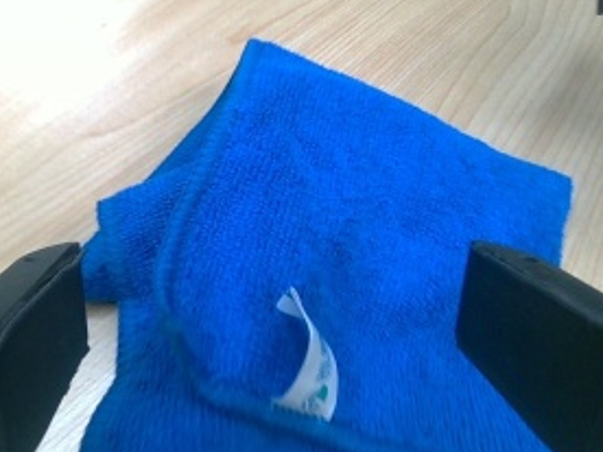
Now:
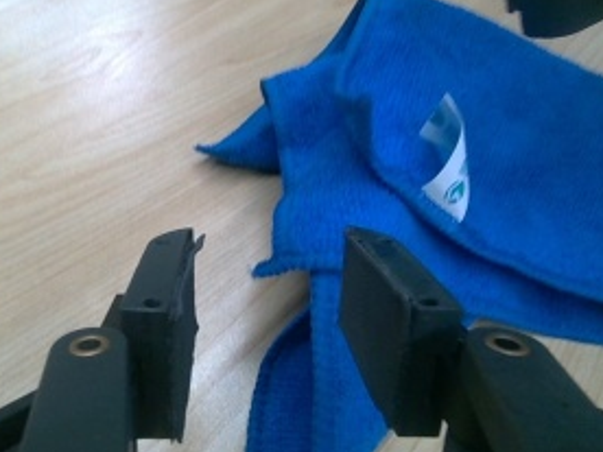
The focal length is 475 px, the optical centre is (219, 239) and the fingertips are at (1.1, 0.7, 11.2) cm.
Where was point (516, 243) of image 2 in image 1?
[405, 419]
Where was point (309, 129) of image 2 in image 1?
[151, 280]
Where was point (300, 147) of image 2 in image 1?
[143, 298]
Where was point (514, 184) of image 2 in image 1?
[409, 325]
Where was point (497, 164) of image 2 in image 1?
[389, 302]
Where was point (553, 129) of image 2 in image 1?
[460, 245]
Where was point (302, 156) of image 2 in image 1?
[145, 312]
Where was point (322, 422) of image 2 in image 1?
out of view
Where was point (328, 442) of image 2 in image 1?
out of view
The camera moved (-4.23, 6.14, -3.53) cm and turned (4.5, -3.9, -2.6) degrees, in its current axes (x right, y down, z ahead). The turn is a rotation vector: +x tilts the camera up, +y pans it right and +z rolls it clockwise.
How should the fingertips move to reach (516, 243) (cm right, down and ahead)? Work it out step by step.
Match in image 1: (405, 419)
Lens distortion: small
Without the rotation = (405, 419) rotated by (-4.5, 3.9, 2.6) degrees = (441, 479)
Parallax in y = 479 − 243 = 236 px
Pixels from centre = 479 − 239 = 240 px
Depth = (focal length × move down − pixels from centre × move ahead) ÷ parallax = (475 × 6.14 − 240 × (-3.53)) ÷ 236 = (2916.5 − (-847.2)) ÷ 236 = 3763.7 ÷ 236 = 15.9 cm
Right of the camera = (x − centre x) × depth ÷ focal length = (516 − 219) × 15.9 ÷ 475 = 9.9 cm
Down from the camera = (y − centre y) × depth ÷ focal length = (243 − 239) × 15.9 ÷ 475 = 0.1 cm
From the fingertips = (right, down, depth) − fingertips = (9.9, 0.1, 15.9) − (1.1, 0.7, 11.2) = (8.8, -0.6, 4.7) cm
Between the fingers? no
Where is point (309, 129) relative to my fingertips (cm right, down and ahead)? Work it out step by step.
Match in image 1: (151, 280)
Lens distortion: small
Without the rotation = (151, 280) rotated by (-4.5, 3.9, 2.6) degrees = (181, 315)
Parallax in y = 315 − 129 = 186 px
Pixels from centre = 315 − 239 = 76 px
Depth = (focal length × move down − pixels from centre × move ahead) ÷ parallax = (475 × 6.14 − 76 × (-3.53)) ÷ 186 = (2916.5 − (-268.28)) ÷ 186 = 3184.78 ÷ 186 = 17.1 cm
Right of the camera = (x − centre x) × depth ÷ focal length = (309 − 219) × 17.1 ÷ 475 = 3.2 cm
Down from the camera = (y − centre y) × depth ÷ focal length = (129 − 239) × 17.1 ÷ 475 = -4.0 cm
From the fingertips = (right, down, depth) − fingertips = (3.2, -4.0, 17.1) − (1.1, 0.7, 11.2) = (2.1, -4.7, 5.9) cm
Between the fingers? no
